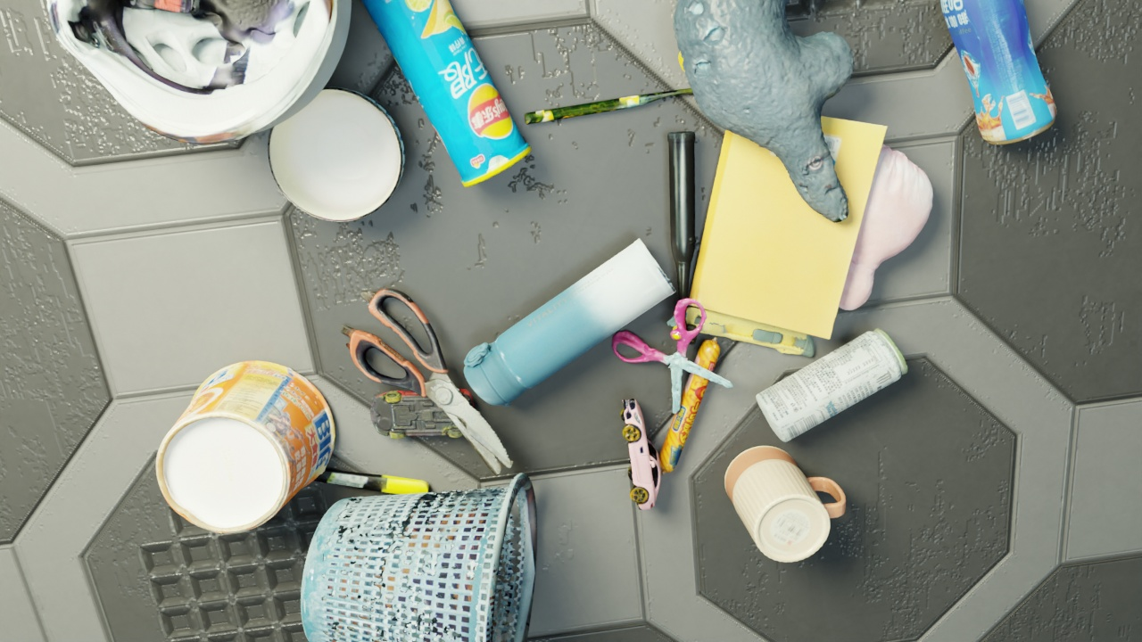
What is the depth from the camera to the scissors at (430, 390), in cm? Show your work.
Opposite edges: (384, 288), (496, 474)
Actual size parallel to the image plane ~ 21.4 cm
Size in pixels = sqrt((496 - 384)**2 + (474 - 288)**2) = 217 px
Focal length ~ 820 px
Distance = focal length * actual size / size in pixels = 820 * 21.4 / 217 = 80.9 cm
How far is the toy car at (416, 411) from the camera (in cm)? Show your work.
Opposite edges: (371, 420), (451, 420)
Actual size parallel to the image plane ~ 8.2 cm
Size in pixels = 451 - 371 = 80 px
Distance = focal length * actual size / size in pixels = 820 * 8.2 / 80 = 84.0 cm
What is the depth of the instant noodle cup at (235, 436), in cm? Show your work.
Opposite edges: (177, 514), (310, 381)
Actual size parallel to the image plane ~ 18.2 cm
Size in pixels = sqrt((310 - 177)**2 + (514 - 381)**2) = 188 px
Distance = focal length * actual size / size in pixels = 820 * 18.2 / 188 = 79.4 cm
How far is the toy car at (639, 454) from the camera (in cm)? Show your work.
Opposite edges: (634, 399), (649, 509)
Actual size parallel to the image plane ~ 11.7 cm
Size in pixels = sqrt((649 - 634)**2 + (509 - 399)**2) = 111 px
Distance = focal length * actual size / size in pixels = 820 * 11.7 / 111 = 86.4 cm
